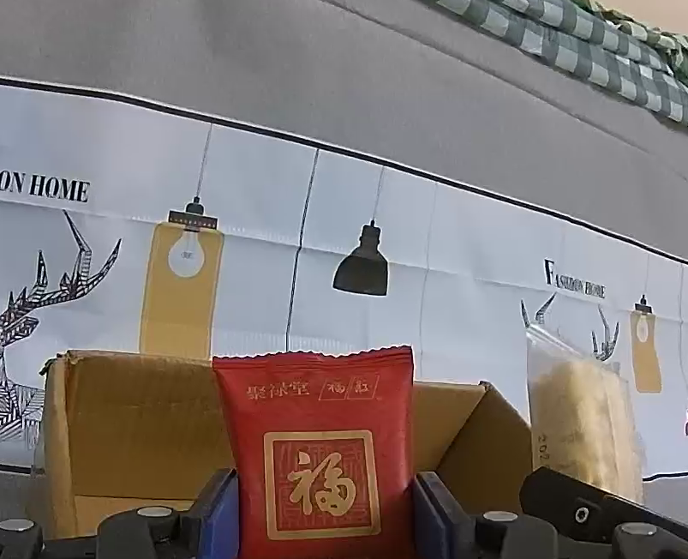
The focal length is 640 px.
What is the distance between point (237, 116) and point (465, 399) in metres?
0.292

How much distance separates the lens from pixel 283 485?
0.138 m

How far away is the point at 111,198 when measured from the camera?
47.4 cm

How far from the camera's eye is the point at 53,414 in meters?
0.244

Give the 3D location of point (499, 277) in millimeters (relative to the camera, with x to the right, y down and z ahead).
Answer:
(167, -4, 675)

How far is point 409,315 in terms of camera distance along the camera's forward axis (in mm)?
622

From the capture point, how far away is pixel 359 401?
15.2cm

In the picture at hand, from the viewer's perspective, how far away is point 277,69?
0.522 meters

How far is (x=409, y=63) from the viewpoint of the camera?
587mm

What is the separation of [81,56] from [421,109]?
31.9cm

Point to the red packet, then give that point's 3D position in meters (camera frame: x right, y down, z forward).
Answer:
(322, 480), at (-0.005, 0.045, 0.140)

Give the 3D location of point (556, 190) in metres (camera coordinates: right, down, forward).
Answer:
(0.249, -0.107, 0.716)

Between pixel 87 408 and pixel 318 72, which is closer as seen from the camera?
pixel 87 408

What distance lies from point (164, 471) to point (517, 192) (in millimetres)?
497

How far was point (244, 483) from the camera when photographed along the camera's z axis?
5.42 inches

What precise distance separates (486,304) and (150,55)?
0.416 meters

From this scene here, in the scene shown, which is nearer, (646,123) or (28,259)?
(28,259)
